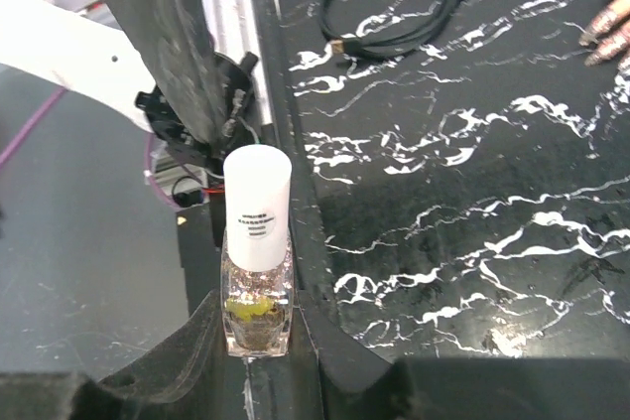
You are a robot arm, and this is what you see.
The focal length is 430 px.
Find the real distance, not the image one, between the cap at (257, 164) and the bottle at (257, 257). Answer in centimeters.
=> Approximately 2.5 cm.
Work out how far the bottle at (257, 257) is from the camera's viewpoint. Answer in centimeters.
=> The camera is 11.0 cm from the bottle at (257, 257).
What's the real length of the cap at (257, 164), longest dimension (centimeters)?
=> Maybe 3.3 cm.
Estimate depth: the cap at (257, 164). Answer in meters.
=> I'd estimate 0.097 m.
